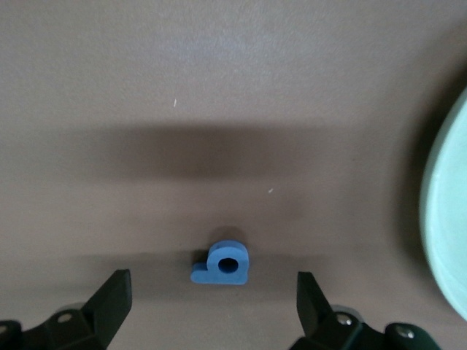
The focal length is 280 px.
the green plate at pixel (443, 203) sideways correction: 13 cm to the right
